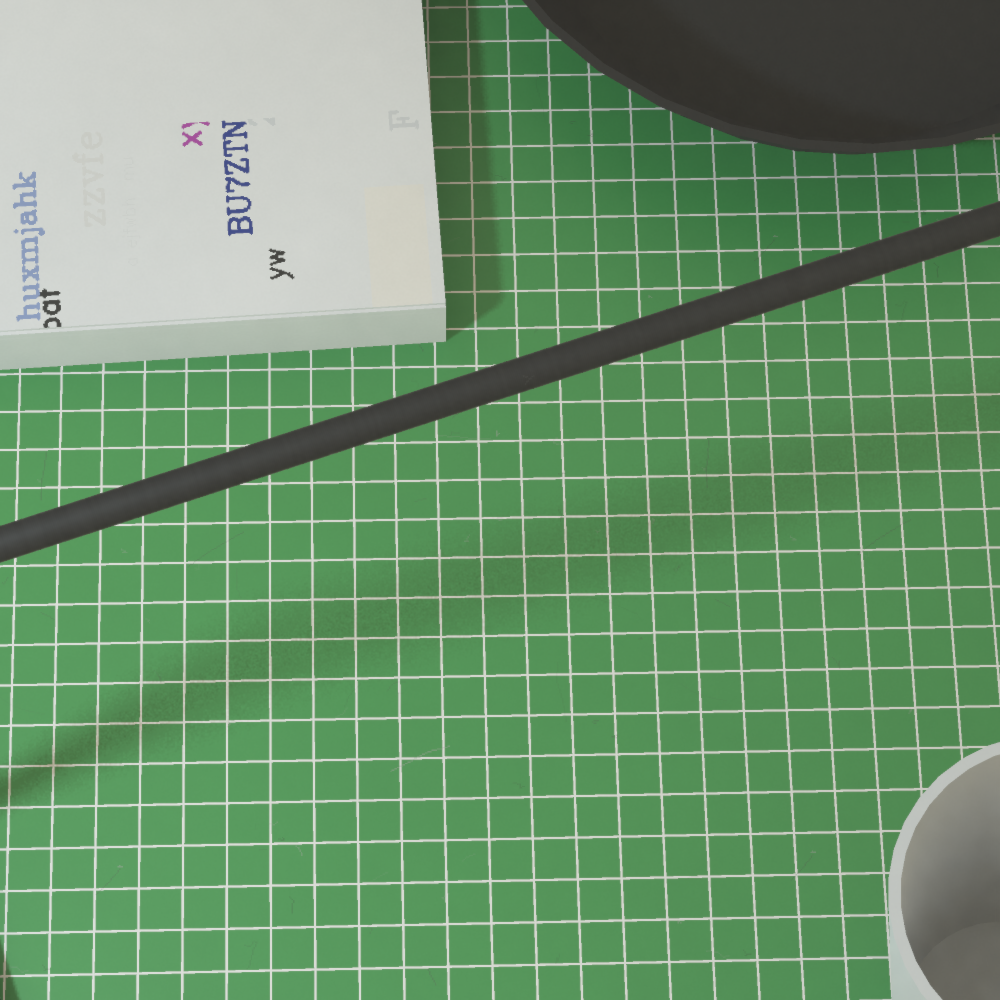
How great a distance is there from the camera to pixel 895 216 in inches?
44.40

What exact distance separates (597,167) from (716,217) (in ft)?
0.126

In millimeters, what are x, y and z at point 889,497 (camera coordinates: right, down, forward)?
(111, -1, 1092)

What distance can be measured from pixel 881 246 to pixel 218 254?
24.2 centimetres

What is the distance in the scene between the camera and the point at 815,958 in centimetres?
103.8

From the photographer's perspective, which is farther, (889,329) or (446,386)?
(889,329)

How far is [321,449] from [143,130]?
23.5 centimetres

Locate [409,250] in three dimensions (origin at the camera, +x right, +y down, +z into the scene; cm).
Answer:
(-2.6, -7.1, 109.5)

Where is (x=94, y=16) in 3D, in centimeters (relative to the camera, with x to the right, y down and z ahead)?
(-11.9, -14.2, 112.4)

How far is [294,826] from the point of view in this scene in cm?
105.1

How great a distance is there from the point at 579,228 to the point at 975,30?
0.446 feet

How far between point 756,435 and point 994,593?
0.082 m

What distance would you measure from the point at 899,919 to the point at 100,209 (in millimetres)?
328

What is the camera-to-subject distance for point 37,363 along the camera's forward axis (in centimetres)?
110.2

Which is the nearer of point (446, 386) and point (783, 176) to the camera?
point (446, 386)

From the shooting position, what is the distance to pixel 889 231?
1.126m

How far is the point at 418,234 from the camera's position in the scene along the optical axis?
109.7cm

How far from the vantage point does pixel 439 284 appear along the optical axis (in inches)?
42.94

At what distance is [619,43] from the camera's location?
3.757 feet

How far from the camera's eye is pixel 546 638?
3.522 feet

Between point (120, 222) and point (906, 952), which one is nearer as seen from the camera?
point (906, 952)
